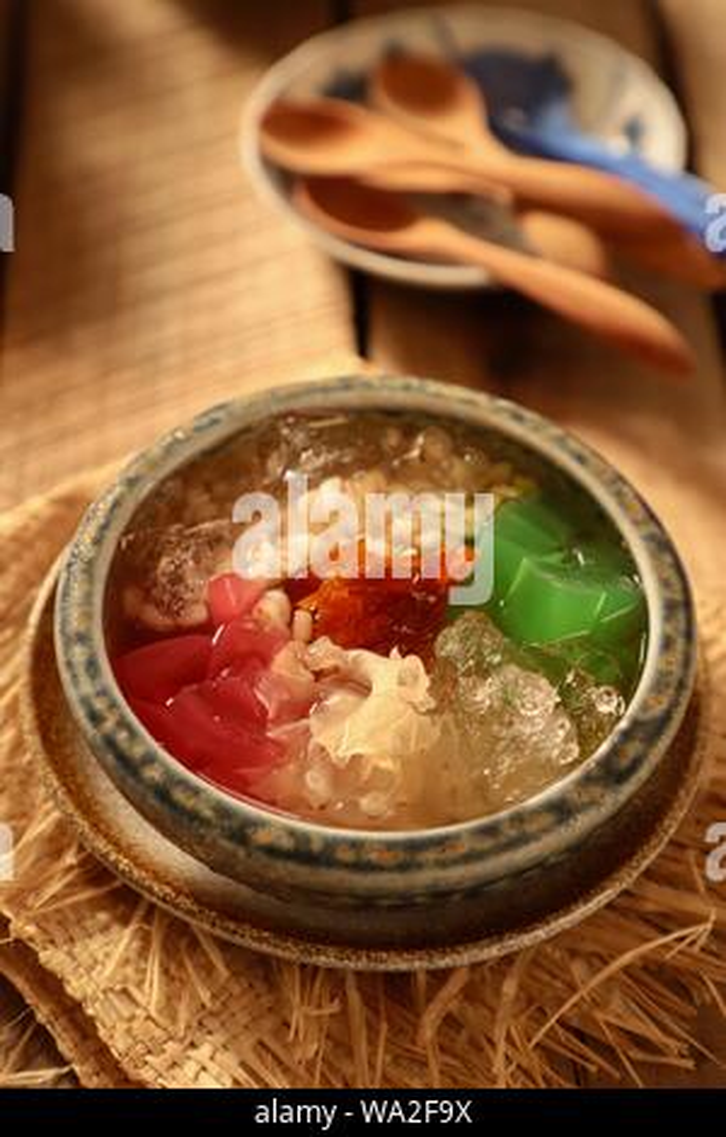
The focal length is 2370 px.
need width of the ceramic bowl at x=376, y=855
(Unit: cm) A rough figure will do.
13 cm.
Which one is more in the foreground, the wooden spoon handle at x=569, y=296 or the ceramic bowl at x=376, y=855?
The ceramic bowl.
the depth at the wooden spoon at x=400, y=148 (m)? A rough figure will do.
0.71 m.
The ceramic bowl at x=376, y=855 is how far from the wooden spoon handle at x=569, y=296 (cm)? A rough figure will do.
24 cm.
